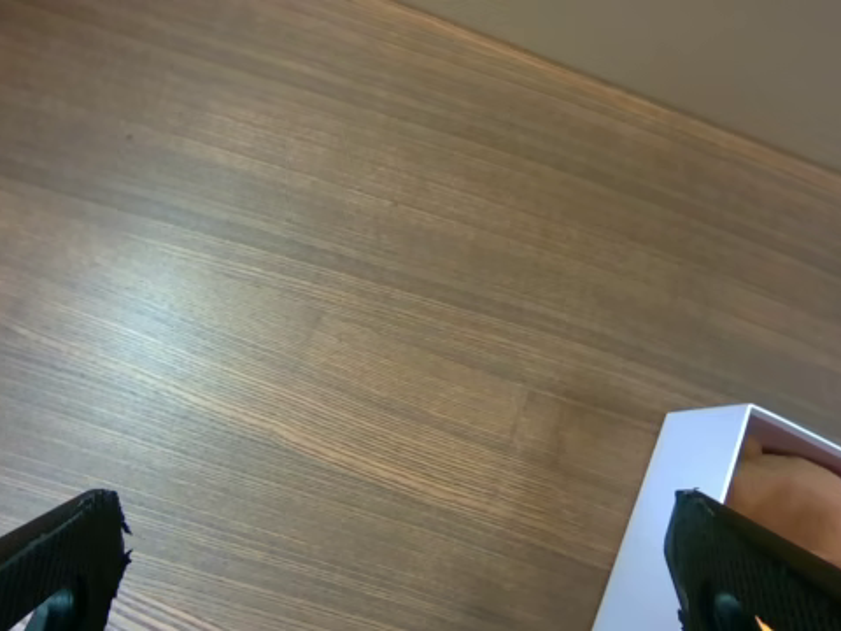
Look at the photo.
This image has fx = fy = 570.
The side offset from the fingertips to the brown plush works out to 24.0 cm right.
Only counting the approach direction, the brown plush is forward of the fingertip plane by 19.3 cm.
